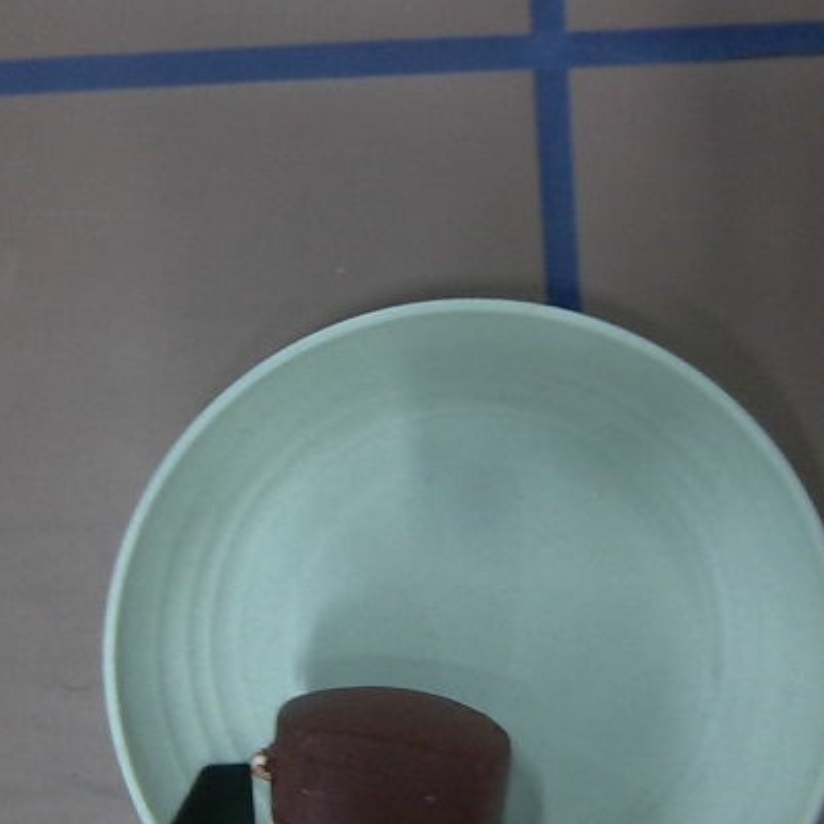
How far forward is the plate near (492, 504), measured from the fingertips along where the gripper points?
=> About 11.7 centimetres.
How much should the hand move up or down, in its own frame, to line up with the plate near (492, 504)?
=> 2.7 centimetres up.
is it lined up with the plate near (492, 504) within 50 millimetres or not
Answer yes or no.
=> Yes.
